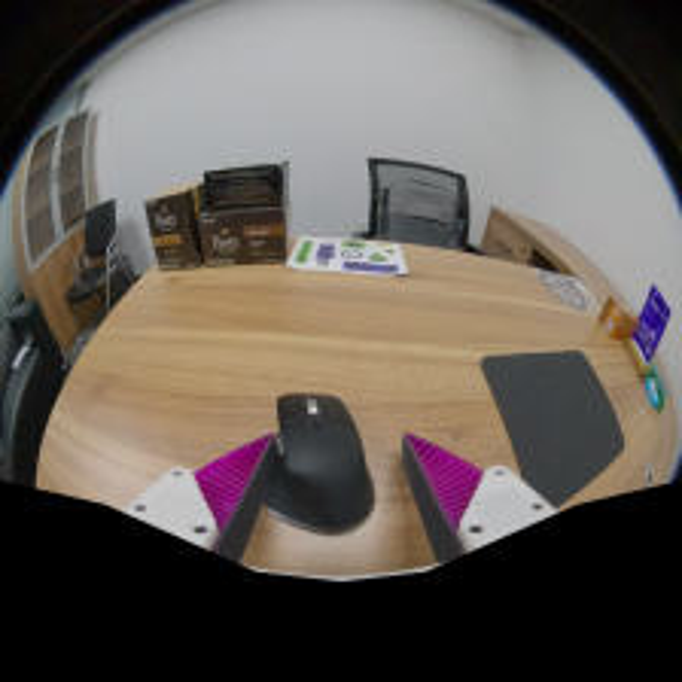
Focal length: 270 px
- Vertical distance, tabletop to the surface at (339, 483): 3.8 centimetres
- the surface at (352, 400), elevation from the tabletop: 0.0 centimetres
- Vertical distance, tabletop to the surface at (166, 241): 6.3 centimetres
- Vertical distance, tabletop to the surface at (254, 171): 15.9 centimetres
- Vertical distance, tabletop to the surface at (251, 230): 6.3 centimetres
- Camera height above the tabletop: 20.9 centimetres
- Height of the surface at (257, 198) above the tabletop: 11.5 centimetres
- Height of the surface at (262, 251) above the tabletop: 2.4 centimetres
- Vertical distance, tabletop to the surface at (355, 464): 4.1 centimetres
